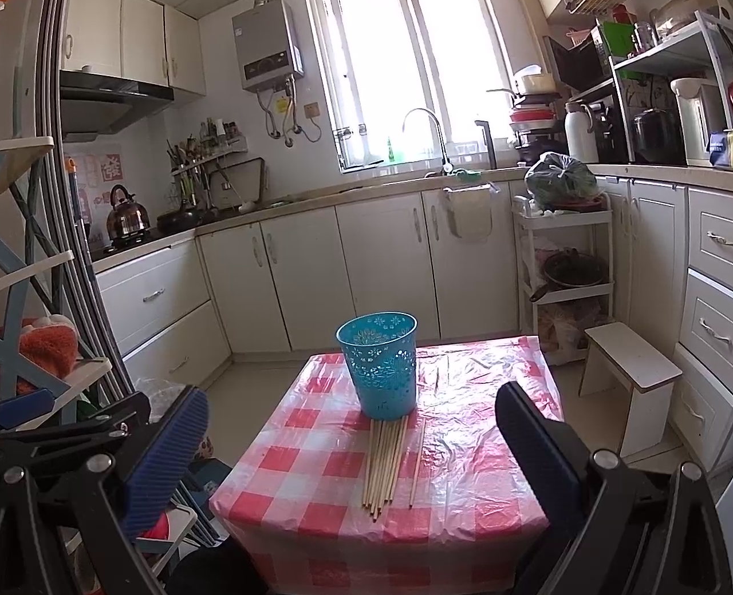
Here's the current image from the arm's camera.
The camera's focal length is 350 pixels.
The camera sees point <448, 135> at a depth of 6 feet.
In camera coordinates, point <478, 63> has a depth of 5 feet.
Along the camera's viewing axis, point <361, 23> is 5 feet out.
